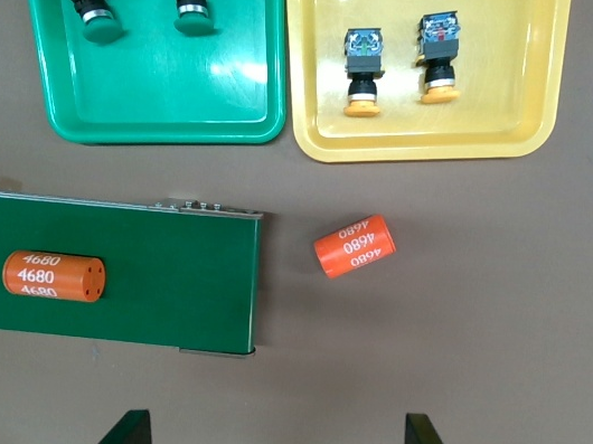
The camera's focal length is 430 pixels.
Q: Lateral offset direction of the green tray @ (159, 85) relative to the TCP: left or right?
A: Left, judging by the image.
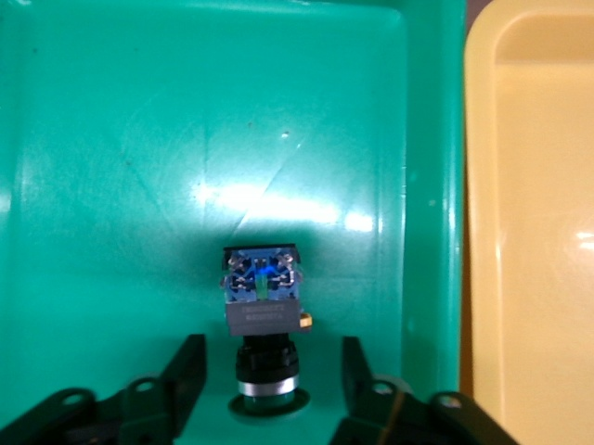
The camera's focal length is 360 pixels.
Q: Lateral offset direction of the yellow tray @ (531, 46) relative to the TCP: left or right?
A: Right, judging by the image.
